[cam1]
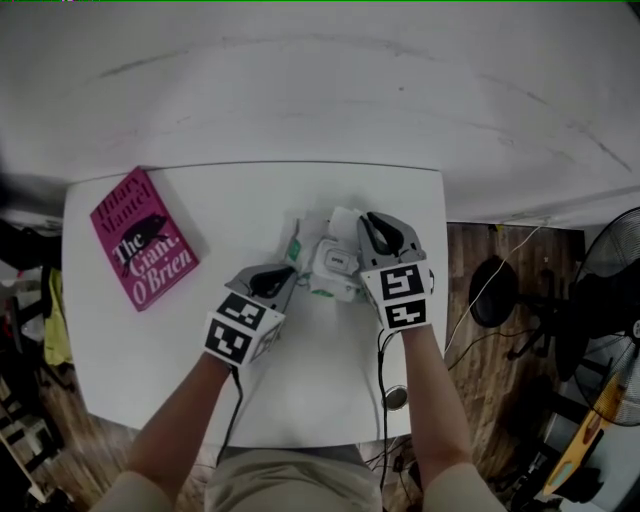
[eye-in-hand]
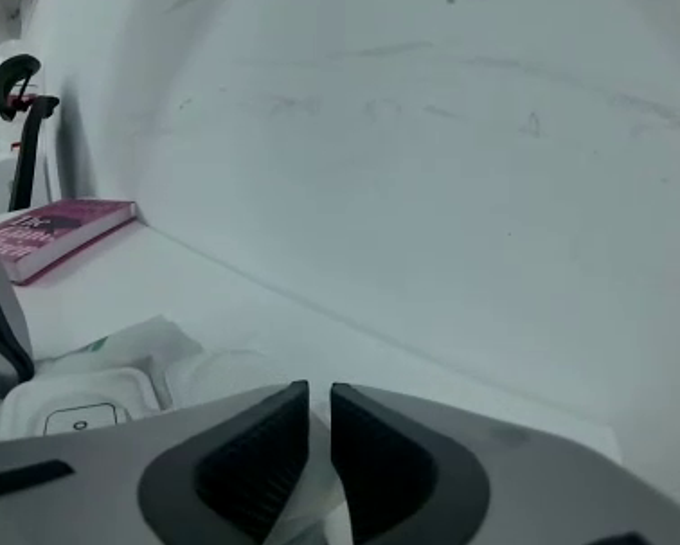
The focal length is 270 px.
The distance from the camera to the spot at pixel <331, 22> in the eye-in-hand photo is fifteen centimetres.
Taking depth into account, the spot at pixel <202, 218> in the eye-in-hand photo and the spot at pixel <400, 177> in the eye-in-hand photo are twenty-three centimetres apart.
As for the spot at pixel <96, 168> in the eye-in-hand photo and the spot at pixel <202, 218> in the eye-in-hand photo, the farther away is the spot at pixel <96, 168> in the eye-in-hand photo.
